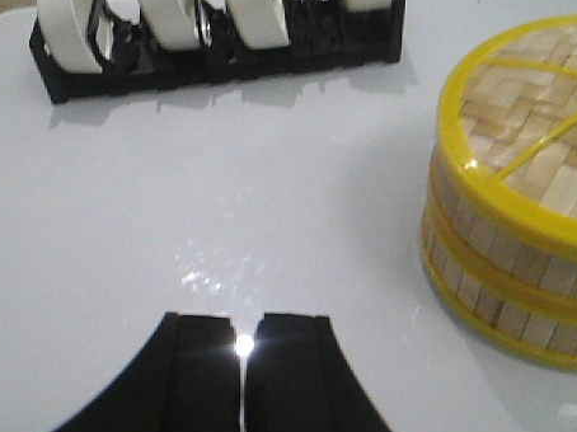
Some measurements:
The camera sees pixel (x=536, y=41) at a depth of 47 cm.
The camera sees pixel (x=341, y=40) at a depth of 71 cm.
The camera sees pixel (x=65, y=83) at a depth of 70 cm.
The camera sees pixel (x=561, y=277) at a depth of 40 cm.
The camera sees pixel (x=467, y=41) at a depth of 73 cm.
